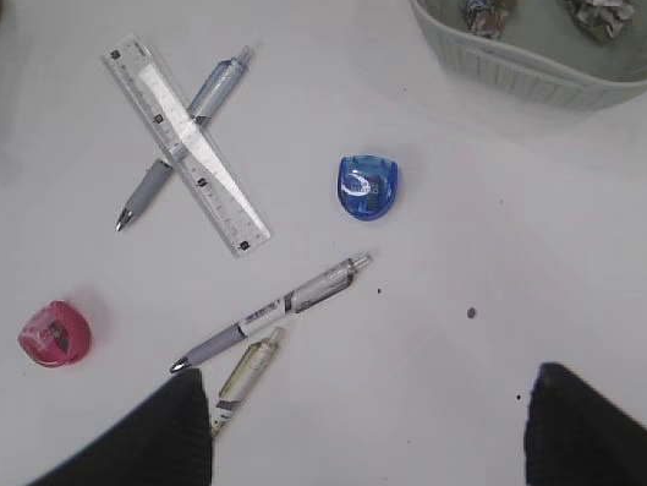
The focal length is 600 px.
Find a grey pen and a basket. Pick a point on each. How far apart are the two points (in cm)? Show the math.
Grey pen: at (339, 277), depth ≈ 38.1 cm
Basket: at (543, 60), depth ≈ 28.2 cm
Offset across the image ≈ 14.5 cm
Depth offset = 38.1 - 28.2 = 9.9 cm
Distance = √(offset across the image² + depth offset²) = √(14.5² + 9.9²) = 17.6 cm
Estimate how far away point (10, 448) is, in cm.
41.5
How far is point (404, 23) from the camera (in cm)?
39.2
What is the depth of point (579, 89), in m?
0.300
